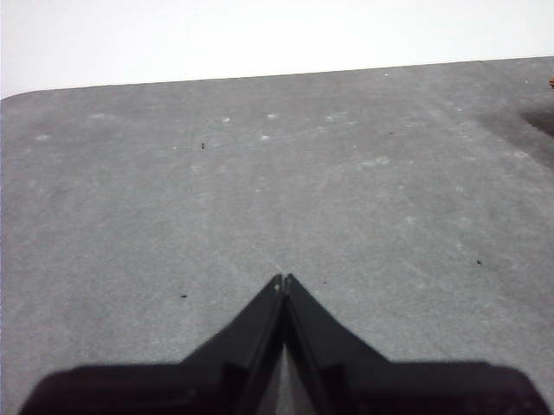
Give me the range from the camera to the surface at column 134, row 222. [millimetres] 348
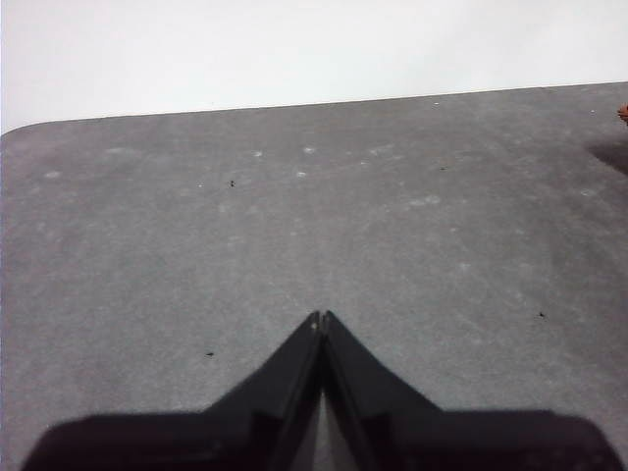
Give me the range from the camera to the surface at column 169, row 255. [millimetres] 370
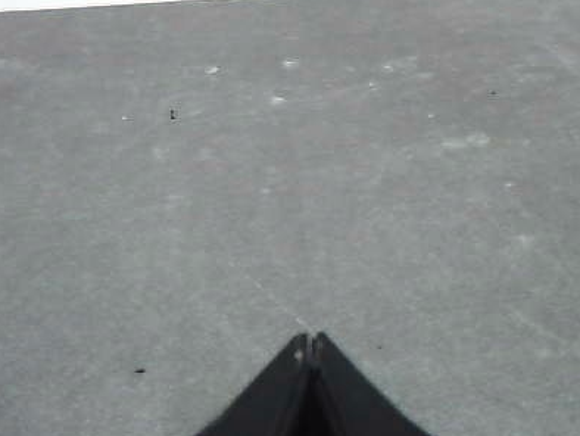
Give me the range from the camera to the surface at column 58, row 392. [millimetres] 269
